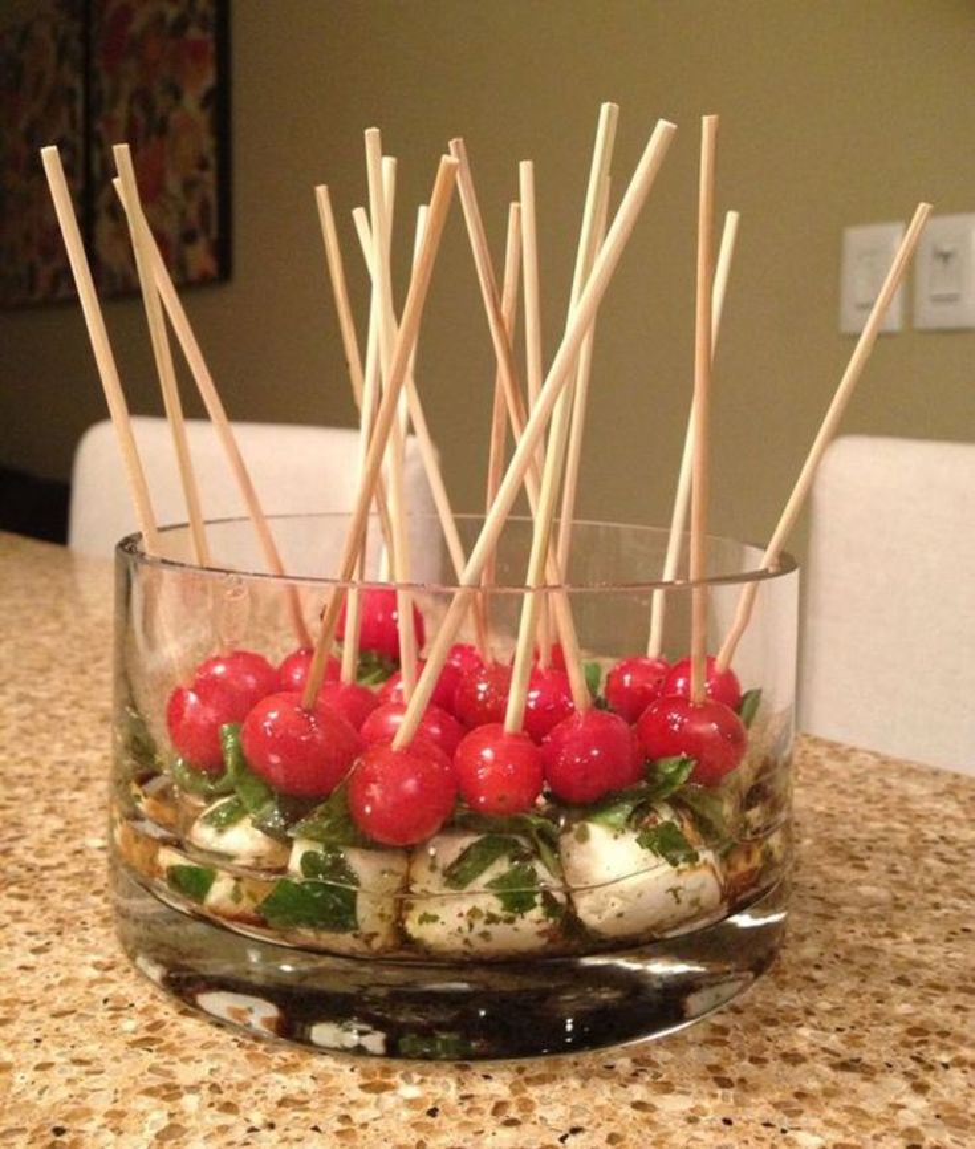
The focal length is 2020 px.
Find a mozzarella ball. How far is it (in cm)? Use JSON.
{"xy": [478, 904], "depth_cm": 35.8}
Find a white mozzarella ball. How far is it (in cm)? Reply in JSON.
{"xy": [636, 881], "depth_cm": 36.4}
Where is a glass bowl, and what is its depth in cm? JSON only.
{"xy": [478, 881], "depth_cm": 35.9}
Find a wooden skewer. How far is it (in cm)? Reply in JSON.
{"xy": [536, 422], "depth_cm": 36.1}
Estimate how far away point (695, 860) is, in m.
0.37
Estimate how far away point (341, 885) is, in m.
0.36
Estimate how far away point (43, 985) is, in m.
0.40
